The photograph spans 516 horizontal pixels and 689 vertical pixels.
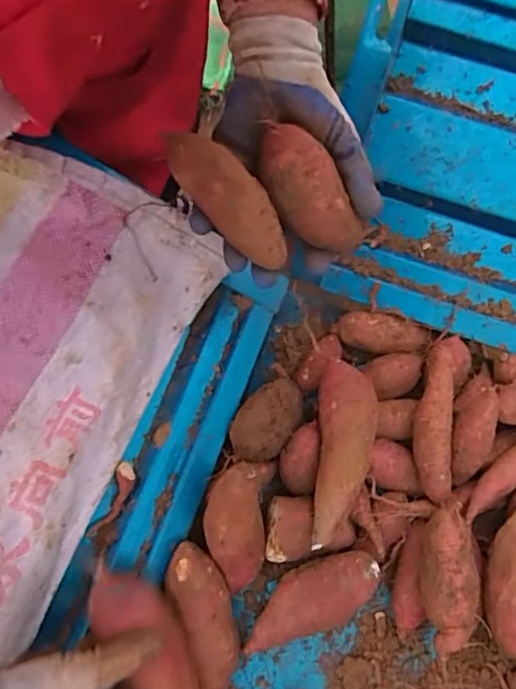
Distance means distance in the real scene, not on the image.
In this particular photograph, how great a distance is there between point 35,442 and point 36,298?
11.3 cm

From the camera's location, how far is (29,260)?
459mm

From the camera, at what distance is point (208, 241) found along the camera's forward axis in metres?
0.493

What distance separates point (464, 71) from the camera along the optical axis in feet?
1.749

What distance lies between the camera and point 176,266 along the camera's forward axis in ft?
1.664

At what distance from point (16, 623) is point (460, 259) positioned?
0.509m

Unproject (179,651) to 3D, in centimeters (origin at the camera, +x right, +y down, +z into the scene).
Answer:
(-6.2, 24.4, 41.8)

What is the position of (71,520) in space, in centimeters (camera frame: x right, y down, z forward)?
(-15.6, 15.0, 46.7)

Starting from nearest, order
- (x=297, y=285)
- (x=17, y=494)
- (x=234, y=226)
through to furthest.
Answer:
(x=234, y=226)
(x=17, y=494)
(x=297, y=285)

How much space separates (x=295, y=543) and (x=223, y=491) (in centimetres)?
8.6

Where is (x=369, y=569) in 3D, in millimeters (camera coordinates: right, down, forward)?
(93, 187, 431)

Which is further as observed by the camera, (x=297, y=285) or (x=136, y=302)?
(x=297, y=285)

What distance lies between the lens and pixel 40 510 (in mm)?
447

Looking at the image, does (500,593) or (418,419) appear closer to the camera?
(500,593)

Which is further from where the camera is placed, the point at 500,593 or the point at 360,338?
the point at 360,338

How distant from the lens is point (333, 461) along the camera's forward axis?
46.0 cm

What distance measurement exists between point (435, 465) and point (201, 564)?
0.220 m

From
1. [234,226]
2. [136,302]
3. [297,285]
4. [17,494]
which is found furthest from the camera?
[297,285]

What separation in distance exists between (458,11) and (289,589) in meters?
0.533

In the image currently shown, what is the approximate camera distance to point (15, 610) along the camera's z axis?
436mm

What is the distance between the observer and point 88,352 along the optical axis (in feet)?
1.556

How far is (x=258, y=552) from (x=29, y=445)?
21.1cm

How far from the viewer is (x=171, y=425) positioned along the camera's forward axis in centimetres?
50.8
